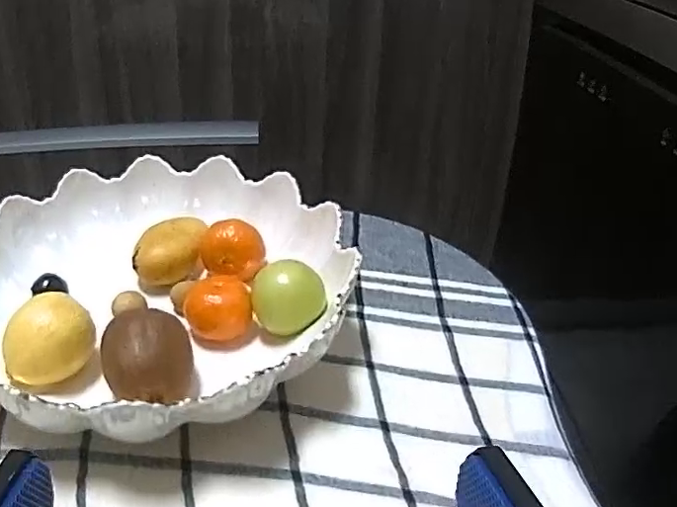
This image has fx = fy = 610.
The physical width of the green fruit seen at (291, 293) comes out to 5cm.
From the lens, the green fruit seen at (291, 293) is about 38cm away.
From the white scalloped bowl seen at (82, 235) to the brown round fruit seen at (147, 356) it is 19cm.
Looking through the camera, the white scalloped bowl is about 48cm away.
